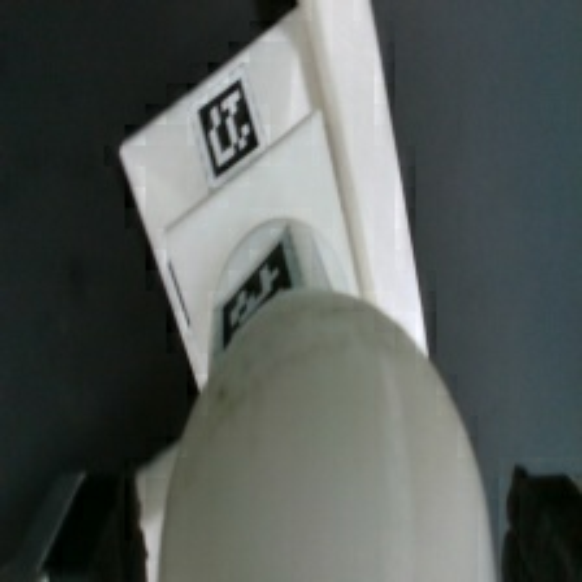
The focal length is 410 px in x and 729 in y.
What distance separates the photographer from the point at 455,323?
23.5 cm

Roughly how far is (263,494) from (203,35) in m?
0.147

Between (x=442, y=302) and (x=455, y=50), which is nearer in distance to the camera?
(x=455, y=50)

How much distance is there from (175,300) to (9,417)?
0.276 ft

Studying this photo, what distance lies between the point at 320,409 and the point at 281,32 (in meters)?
0.134

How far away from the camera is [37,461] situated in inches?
7.79

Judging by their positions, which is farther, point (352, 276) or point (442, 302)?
point (442, 302)

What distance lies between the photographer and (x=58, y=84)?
171mm

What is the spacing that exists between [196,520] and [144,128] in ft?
0.433

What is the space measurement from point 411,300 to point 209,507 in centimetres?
14.5

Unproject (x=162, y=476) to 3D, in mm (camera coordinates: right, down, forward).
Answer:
(-65, 52, 202)

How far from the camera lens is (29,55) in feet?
0.546

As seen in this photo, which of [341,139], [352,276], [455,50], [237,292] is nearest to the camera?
[237,292]

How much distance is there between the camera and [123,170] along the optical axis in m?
0.182

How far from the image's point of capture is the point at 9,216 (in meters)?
0.176

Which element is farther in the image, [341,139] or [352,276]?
[341,139]

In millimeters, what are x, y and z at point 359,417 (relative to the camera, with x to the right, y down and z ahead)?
(10, 11, 63)

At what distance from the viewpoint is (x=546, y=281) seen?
9.64 inches

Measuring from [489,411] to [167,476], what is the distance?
18.9 cm

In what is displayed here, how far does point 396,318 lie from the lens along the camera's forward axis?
0.192 metres

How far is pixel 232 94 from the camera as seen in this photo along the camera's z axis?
173mm

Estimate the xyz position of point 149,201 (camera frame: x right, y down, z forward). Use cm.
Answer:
(-6.1, -2.0, 17.3)

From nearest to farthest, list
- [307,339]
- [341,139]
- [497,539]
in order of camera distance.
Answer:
[307,339]
[341,139]
[497,539]
